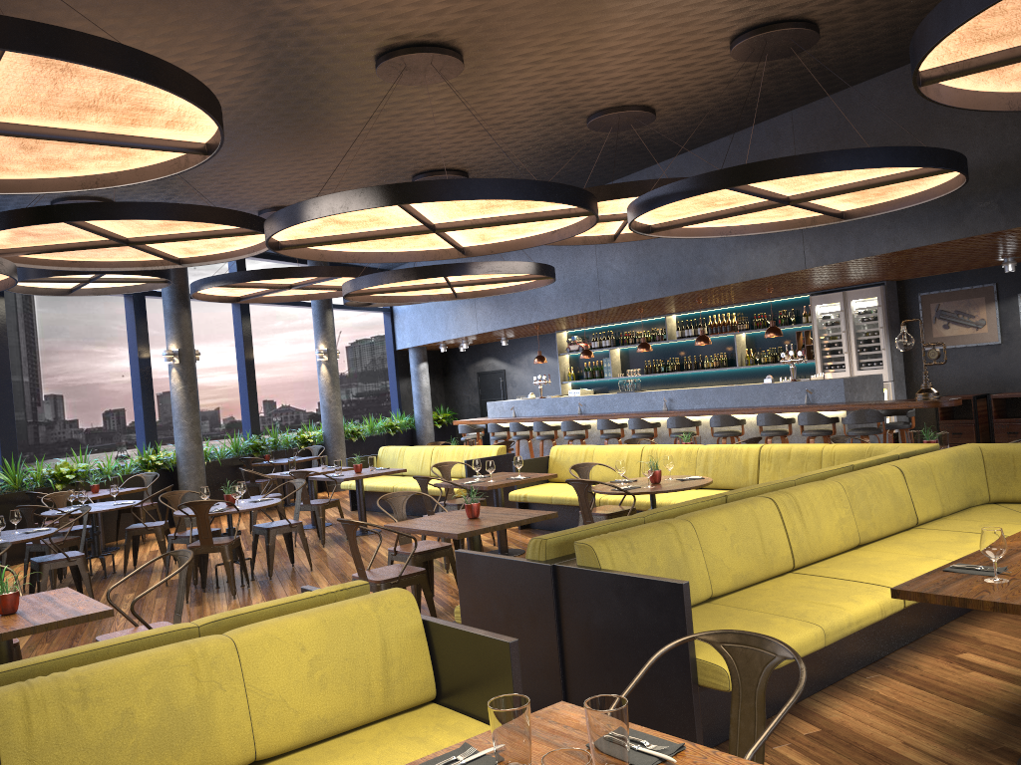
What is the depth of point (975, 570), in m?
3.619
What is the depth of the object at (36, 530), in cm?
789.6
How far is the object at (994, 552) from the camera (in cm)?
345.8
